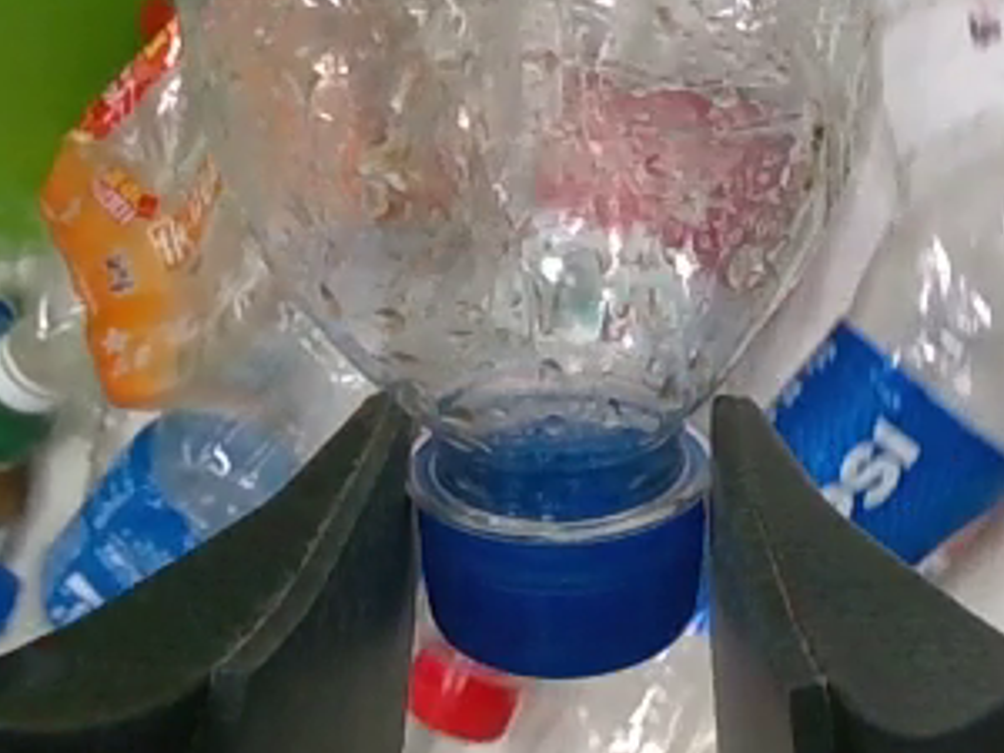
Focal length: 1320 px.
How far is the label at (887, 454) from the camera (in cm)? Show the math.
Real span: about 5.1 cm
Opposite edges: (797, 380), (970, 522)
Span in pixels = sqrt((970 - 797)^2 + (522 - 380)^2) = 224 px
Depth = focal length * real span / span in pixels = 1320 * 5.1 / 224 = 30.1 cm
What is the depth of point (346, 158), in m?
0.101
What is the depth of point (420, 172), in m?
0.100
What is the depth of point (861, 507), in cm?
29.5
